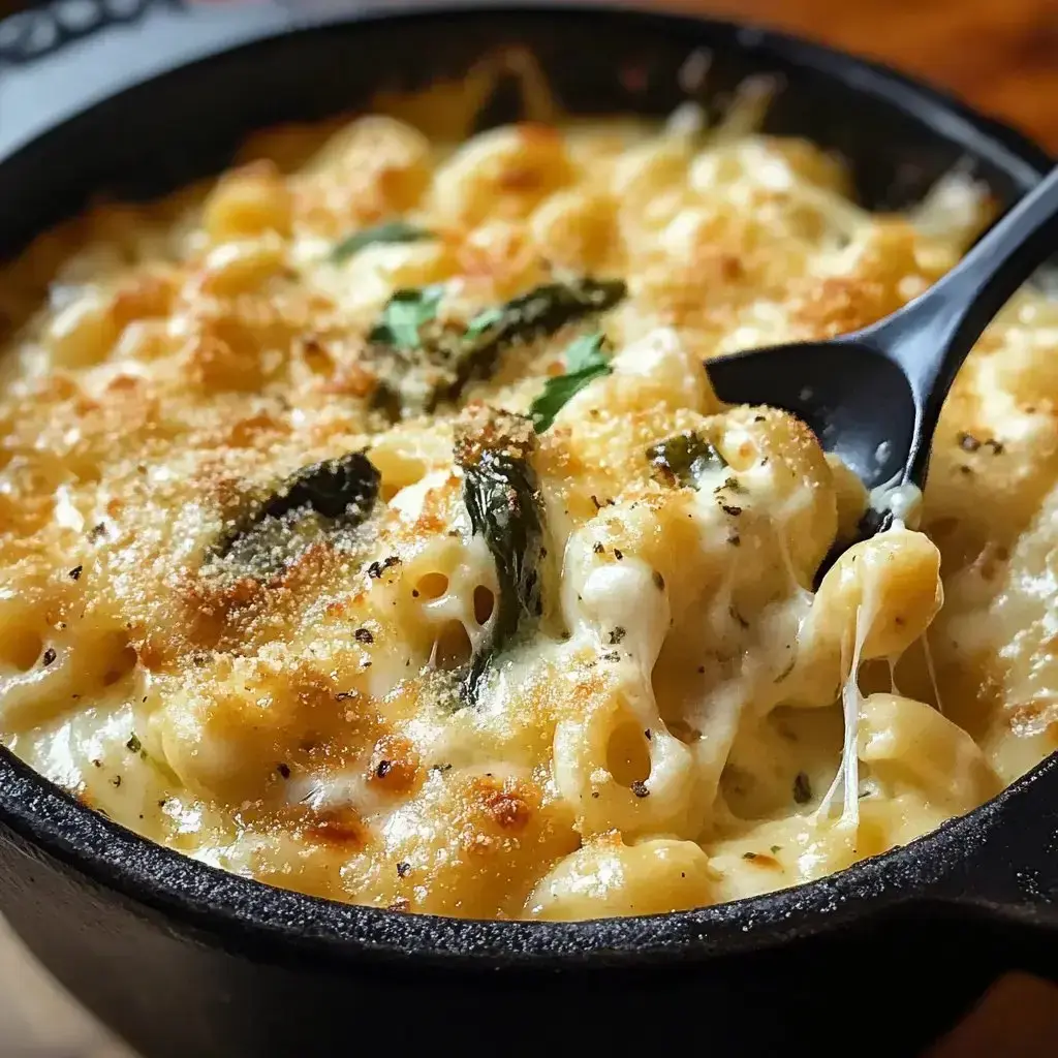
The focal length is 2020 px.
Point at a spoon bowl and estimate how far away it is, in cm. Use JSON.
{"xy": [832, 398], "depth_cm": 34.2}
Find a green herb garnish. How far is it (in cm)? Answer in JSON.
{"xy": [501, 524], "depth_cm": 30.5}
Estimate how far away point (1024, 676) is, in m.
0.316
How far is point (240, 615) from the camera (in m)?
0.310
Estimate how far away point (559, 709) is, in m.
0.293
